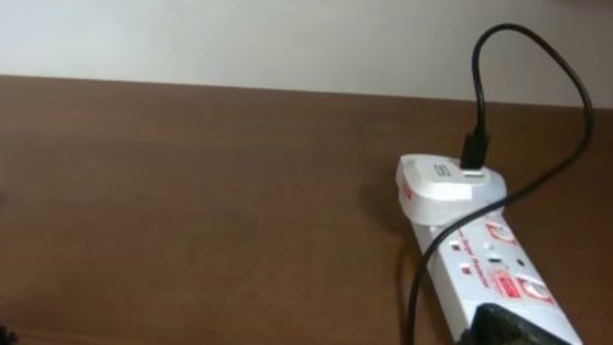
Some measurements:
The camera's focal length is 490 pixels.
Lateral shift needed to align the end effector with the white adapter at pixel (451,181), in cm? Right by 15.0 centimetres
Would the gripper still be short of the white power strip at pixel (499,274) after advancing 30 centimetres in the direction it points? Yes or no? No
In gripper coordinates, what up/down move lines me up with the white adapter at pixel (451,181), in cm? Down by 9.7 centimetres
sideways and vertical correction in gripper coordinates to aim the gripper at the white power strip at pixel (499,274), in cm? Right by 16.7 centimetres and down by 13.5 centimetres
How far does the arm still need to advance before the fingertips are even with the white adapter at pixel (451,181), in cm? ~23.2 centimetres
